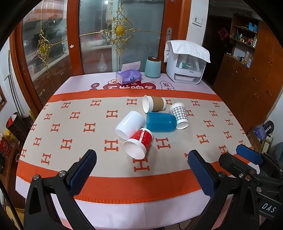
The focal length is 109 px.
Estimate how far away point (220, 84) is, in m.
1.71
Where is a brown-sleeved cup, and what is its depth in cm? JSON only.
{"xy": [154, 104], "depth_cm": 42.2}
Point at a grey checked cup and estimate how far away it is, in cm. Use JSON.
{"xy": [178, 115], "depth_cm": 38.5}
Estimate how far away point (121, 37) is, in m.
0.59
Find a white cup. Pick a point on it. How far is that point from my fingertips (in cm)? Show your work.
Where the fingertips would meet: at (140, 148), depth ≈ 13.1 cm
White cup: at (130, 125), depth ≈ 34.2 cm
Forward = object depth − fingertip depth = 34.2 − 13.1 = 21.1 cm
Right of the fingertips ≈ -3.3 cm
Down from the fingertips ≈ -1.9 cm
Straight-line distance = √(forward² + right² + down²) = √(21.1² + (-3.3)² + (-1.9)²) = 21.4 cm
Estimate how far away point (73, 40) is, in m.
0.50
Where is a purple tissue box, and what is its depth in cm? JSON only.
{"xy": [128, 77], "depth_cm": 60.1}
